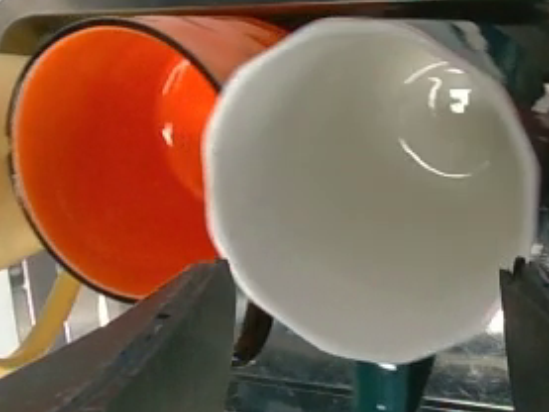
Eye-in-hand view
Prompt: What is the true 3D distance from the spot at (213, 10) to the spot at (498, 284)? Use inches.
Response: 7.0

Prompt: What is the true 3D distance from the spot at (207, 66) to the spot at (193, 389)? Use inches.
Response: 4.6

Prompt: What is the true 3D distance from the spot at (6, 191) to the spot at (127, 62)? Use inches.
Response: 2.3

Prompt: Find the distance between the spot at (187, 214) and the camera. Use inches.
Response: 11.7

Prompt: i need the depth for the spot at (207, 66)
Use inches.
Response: 8.5

